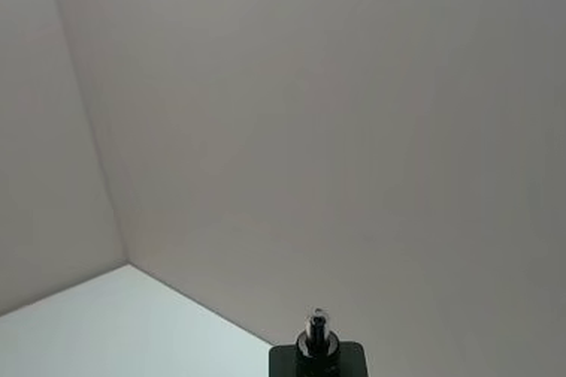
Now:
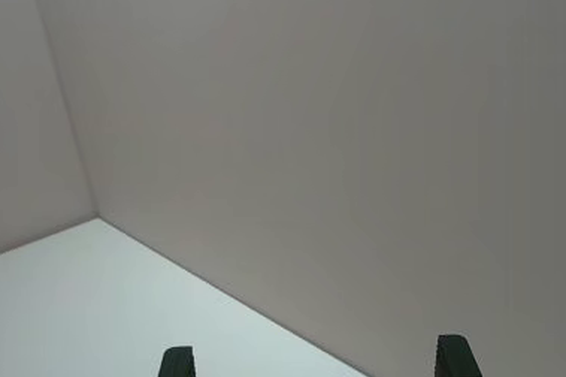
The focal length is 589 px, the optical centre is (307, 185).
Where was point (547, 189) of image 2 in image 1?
[552, 241]
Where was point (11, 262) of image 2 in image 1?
[45, 311]
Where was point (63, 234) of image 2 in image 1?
[93, 283]
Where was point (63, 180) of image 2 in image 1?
[93, 231]
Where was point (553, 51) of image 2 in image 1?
[552, 121]
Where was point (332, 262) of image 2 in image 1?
[356, 308]
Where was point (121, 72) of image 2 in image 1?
[152, 131]
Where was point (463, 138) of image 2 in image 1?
[475, 195]
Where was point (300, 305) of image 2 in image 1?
hidden
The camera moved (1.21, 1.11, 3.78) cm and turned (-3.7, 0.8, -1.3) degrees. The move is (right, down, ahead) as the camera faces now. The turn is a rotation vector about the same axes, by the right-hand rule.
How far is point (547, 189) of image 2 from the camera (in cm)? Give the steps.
In image 1: (552, 241)
Lens distortion: small
Without the rotation = (552, 241) rotated by (3.7, -0.8, 1.3) degrees = (540, 208)
Disparity in y = 208 - 189 = 19 px
Pixels from centre = 208 - 185 = 23 px
Depth = (focal length · move down - pixels from centre · move ahead) / disparity = (589 · 1.11 - 23 · 3.78) / 19 = (653.79 - 86.94) / 19 = 566.85 / 19 = 29.8 cm
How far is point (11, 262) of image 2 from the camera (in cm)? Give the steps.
In image 1: (45, 311)
Lens distortion: small
Without the rotation = (45, 311) rotated by (3.7, -0.8, 1.3) degrees = (36, 266)
Disparity in x = 36 - 11 = 25 px
Pixels from centre = 36 - 307 = -271 px
Depth = (focal length · move right - pixels from centre · move ahead) / disparity = (589 · 1.21 - (-271) · 3.78) / 25 = (712.69 - (-1024.38)) / 25 = 1737.07 / 25 = 69.5 cm
